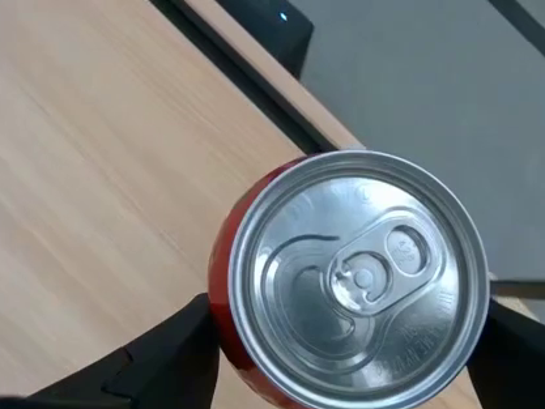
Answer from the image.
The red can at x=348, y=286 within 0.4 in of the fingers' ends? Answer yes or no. No.
